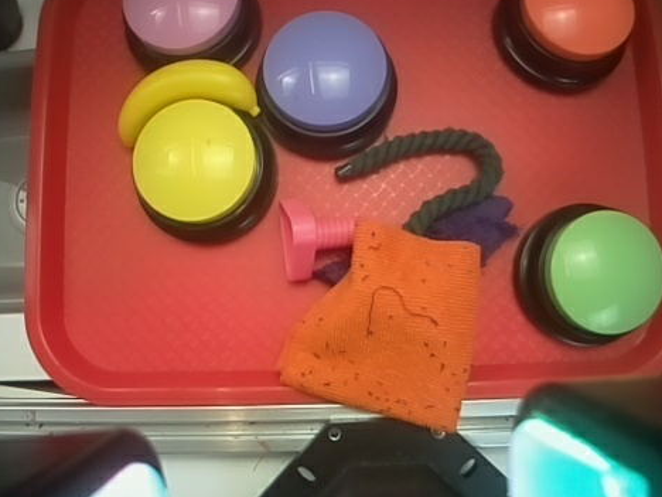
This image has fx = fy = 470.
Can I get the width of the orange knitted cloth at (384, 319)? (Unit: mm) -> ~87 mm.
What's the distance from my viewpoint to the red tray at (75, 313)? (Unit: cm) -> ~27.3 cm.
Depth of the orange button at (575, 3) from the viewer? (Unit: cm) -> ~25.1 cm.
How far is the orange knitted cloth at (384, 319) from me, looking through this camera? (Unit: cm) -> ~24.1 cm.
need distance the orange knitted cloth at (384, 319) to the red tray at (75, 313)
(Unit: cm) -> ~18.4 cm.
